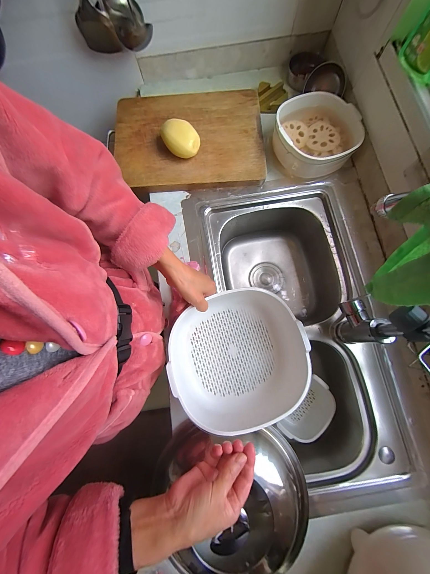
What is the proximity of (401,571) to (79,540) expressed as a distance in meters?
0.49

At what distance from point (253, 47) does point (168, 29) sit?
0.773ft

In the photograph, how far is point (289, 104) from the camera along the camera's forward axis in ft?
1.76

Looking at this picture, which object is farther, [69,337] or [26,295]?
[69,337]

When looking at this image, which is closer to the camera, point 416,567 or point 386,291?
point 386,291

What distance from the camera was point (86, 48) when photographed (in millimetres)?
547

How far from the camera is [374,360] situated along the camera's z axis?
1.568 feet

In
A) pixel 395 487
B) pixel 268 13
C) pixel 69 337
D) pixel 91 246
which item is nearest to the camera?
pixel 69 337

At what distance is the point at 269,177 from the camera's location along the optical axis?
58.2cm

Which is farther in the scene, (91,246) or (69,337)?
(91,246)

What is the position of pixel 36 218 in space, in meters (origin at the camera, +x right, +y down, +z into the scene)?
(-0.153, -0.059, 0.179)

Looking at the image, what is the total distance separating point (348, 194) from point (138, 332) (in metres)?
0.63

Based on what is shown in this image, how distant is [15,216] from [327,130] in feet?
2.27

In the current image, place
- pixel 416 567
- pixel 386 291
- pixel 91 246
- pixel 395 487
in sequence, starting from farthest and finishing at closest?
pixel 395 487, pixel 416 567, pixel 386 291, pixel 91 246

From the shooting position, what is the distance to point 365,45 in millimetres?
475

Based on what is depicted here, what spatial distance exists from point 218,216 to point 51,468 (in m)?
0.56

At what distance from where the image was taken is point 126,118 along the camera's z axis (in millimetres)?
602

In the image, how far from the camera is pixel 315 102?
21.51 inches

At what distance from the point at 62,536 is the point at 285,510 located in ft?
1.38

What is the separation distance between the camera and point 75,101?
0.67m

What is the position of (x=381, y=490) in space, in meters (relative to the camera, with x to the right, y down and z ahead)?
(0.340, 0.414, 0.425)

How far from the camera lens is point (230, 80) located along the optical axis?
2.159ft

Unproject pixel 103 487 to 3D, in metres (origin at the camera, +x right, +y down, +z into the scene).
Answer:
(-0.148, 0.265, 0.277)
